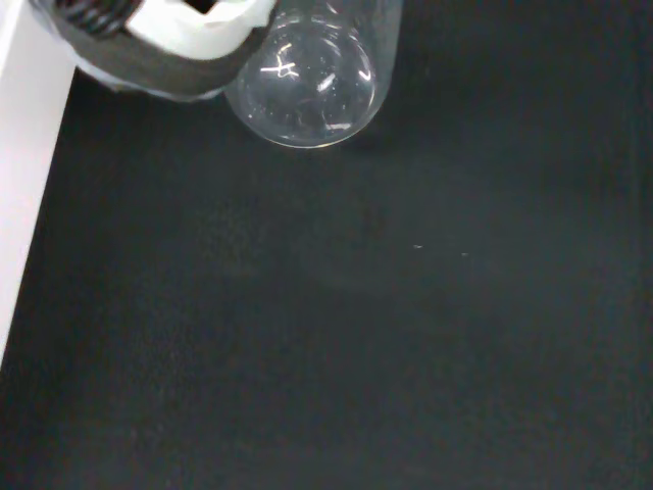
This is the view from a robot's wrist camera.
the spot at pixel (519, 84) vs the spot at pixel (414, 313) farther: The spot at pixel (519, 84)
the spot at pixel (245, 445) vs the spot at pixel (623, 212) farther: The spot at pixel (623, 212)
the spot at pixel (446, 341) z-depth: 21.5 cm
dist the spot at pixel (519, 84) to the spot at pixel (446, 341): 11.3 cm
the spot at pixel (77, 157) camera range: 22.2 cm
the spot at pixel (157, 153) distance from viewpoint: 22.6 cm
